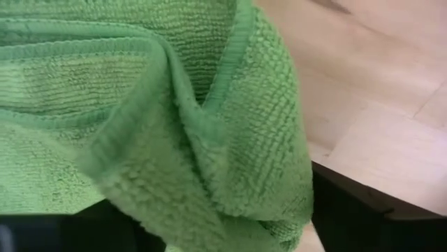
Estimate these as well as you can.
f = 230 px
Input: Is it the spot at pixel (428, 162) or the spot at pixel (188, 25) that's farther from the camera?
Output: Of the spot at pixel (428, 162) and the spot at pixel (188, 25), the more distant from the viewpoint is the spot at pixel (428, 162).
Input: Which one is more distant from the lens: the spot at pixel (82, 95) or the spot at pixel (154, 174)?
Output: Between the spot at pixel (82, 95) and the spot at pixel (154, 174), the greater distance from the camera belongs to the spot at pixel (82, 95).
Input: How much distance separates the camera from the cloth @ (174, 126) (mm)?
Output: The z-distance from the camera to the cloth @ (174, 126) is 76 millimetres.
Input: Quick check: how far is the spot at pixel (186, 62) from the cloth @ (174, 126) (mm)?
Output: The straight-line distance between the spot at pixel (186, 62) and the cloth @ (174, 126) is 25 millimetres.
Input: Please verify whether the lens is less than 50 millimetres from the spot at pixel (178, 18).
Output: No.
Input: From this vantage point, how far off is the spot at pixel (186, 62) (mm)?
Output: From where the picture was taken, the spot at pixel (186, 62) is about 83 millimetres away.
